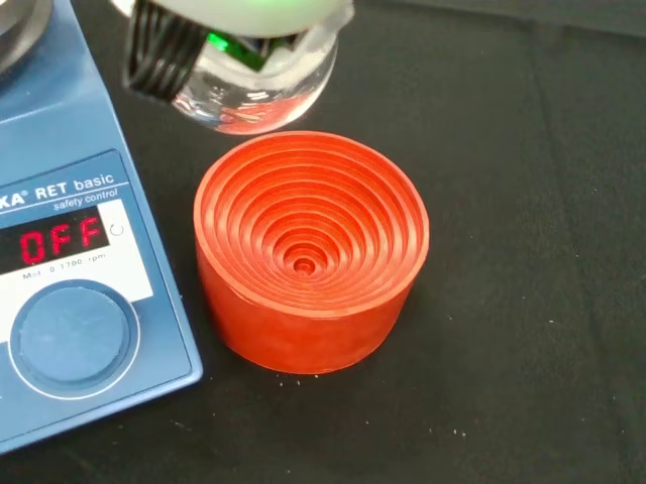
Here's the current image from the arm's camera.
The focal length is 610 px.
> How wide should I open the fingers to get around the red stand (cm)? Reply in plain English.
roughly 9cm
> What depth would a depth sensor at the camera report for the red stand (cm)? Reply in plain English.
Somewhere near 28cm.
